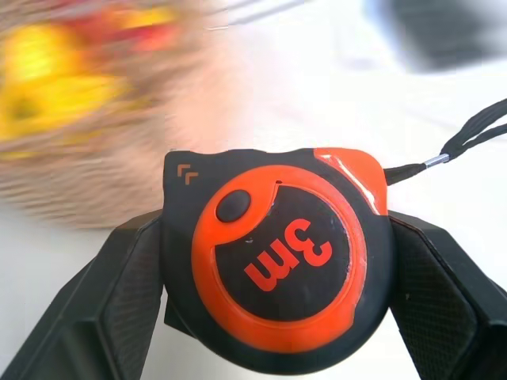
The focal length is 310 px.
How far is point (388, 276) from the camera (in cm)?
7.6
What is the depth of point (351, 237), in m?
0.07
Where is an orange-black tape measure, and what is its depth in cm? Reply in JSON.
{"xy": [277, 252], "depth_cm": 7.3}
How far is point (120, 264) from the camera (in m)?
0.06
